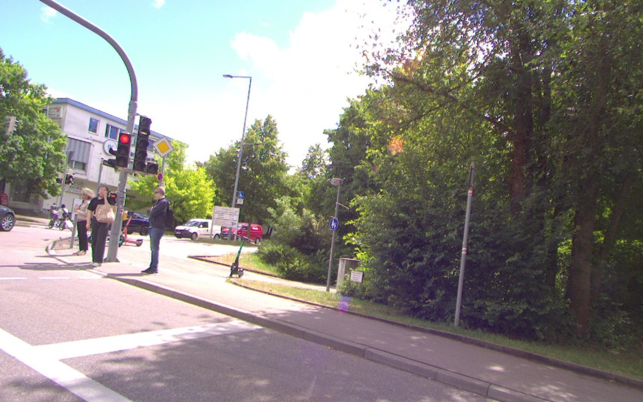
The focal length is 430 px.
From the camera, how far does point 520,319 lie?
7965mm

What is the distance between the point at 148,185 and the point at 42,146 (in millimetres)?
12194

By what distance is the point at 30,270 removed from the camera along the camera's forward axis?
28.8 feet

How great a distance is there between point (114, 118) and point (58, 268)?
4006 centimetres

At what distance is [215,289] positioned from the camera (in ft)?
29.4

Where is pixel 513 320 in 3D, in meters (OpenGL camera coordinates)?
(3.61, -2.15, -7.73)

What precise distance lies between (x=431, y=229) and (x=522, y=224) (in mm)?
2278

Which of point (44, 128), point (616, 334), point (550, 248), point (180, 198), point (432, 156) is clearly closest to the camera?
point (550, 248)

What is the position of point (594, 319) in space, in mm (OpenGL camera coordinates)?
(5768, -2405, -8576)

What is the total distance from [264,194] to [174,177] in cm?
2097

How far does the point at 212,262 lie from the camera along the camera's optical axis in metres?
17.9

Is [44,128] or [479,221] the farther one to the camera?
[44,128]

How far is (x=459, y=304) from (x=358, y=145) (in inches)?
698

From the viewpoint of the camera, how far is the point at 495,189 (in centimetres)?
928

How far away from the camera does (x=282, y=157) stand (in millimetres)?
28531

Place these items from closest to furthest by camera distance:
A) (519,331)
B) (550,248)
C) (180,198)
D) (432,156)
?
(550,248), (519,331), (432,156), (180,198)

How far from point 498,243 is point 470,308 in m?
1.43

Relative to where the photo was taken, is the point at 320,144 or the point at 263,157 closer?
the point at 263,157

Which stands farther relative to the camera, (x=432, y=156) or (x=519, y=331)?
(x=432, y=156)

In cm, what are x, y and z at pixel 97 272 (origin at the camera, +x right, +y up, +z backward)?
(-483, -150, -964)

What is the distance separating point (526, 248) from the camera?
8.30m

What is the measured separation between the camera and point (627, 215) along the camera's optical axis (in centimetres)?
907

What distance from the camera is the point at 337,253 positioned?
2275cm
